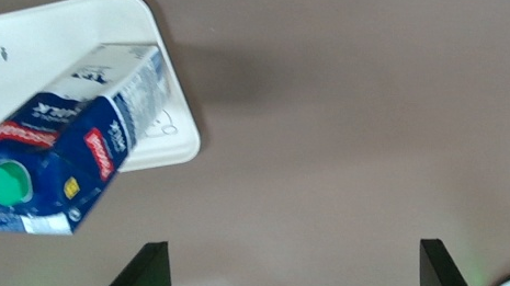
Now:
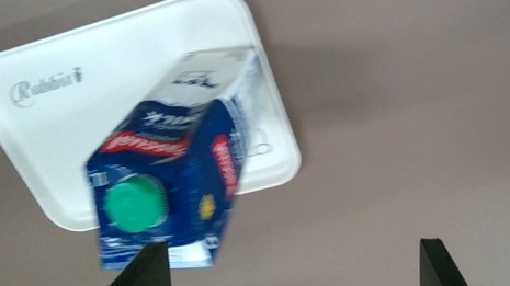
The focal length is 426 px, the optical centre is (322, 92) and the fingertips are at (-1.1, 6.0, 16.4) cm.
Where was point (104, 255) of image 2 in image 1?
out of view
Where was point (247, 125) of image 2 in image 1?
[135, 116]
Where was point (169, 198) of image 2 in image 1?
[33, 182]
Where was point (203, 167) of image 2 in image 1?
[72, 155]
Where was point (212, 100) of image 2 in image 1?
[96, 96]
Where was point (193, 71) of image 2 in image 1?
[94, 66]
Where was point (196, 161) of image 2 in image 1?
[64, 152]
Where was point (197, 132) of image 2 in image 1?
[69, 127]
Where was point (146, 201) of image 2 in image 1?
[13, 182]
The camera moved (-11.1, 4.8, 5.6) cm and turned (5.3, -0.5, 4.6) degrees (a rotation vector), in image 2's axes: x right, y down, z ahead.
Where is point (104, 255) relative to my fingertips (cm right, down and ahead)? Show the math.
In image 1: out of view, so can't triangulate
Depth by eye: about 26.1 cm
Right of the camera: about -13.5 cm
Down from the camera: about 10.1 cm
Offset = (right, down, depth) - fingertips = (-13.5, 10.1, 26.1) - (-1.1, 6.0, 16.4) = (-12.4, 4.1, 9.7) cm
Is that point where the fingertips would close? no
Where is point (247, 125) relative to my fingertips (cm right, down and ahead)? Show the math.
In image 1: (135, 116)
Lens distortion: small
Without the rotation = (135, 116) rotated by (-5.3, 0.5, -4.6) degrees = (141, 171)
Shift in x = 141 - 247 = -106 px
Pixels from centre = 141 - 322 = -181 px
Depth = (focal length * move right - pixels from centre * move ahead) / shift = (426 * (-11.1) - (-181) * 5.6) / (-106) = (-4728.6 - (-1013.6)) / (-106) = -3715 / (-106) = 35.0 cm
Right of the camera = (x - centre x) * depth / focal length = (247 - 322) * 35.0 / 426 = -6.2 cm
Down from the camera = (y - centre y) * depth / focal length = (125 - 92) * 35.0 / 426 = 2.7 cm
Offset = (right, down, depth) - fingertips = (-6.2, 2.7, 35.0) - (-1.1, 6.0, 16.4) = (-5.1, -3.3, 18.6) cm
Is that point where the fingertips would close? no
